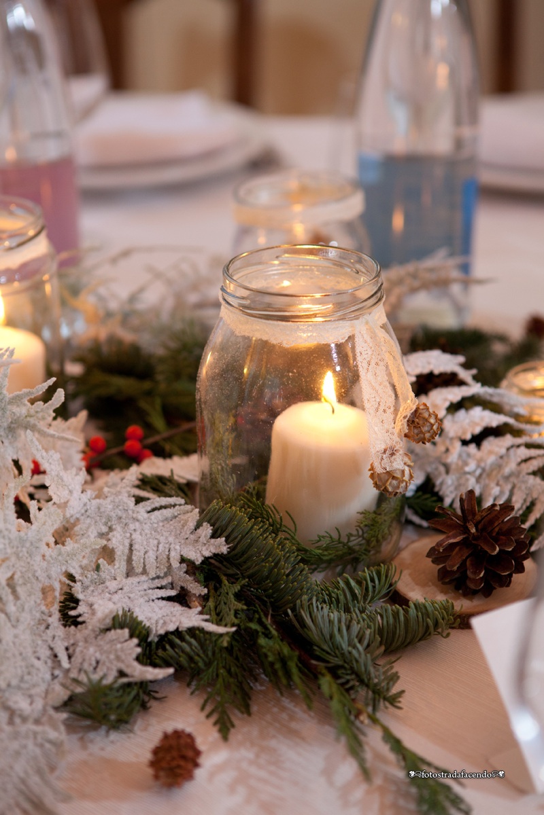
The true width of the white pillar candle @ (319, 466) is 0.048 meters.
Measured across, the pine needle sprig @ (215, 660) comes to 0.042 meters.
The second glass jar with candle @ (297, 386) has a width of 0.094 meters.
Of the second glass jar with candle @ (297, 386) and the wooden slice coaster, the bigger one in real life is the second glass jar with candle.
